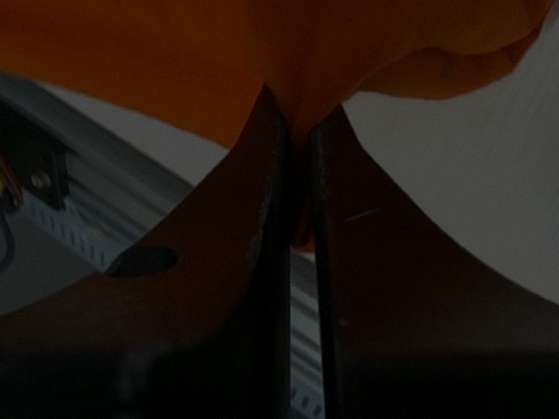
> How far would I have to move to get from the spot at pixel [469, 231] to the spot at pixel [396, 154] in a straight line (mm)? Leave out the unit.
52
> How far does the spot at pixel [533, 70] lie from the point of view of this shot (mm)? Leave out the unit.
240
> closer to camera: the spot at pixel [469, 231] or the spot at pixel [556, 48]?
spot at pixel [556, 48]
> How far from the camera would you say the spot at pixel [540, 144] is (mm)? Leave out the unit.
248
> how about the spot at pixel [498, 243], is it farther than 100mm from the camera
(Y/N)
Y
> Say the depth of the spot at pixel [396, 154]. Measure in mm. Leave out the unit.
292
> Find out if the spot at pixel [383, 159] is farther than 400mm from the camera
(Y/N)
N
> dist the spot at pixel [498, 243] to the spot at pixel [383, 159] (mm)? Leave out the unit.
70
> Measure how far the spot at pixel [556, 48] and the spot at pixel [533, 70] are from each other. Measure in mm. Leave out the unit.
12
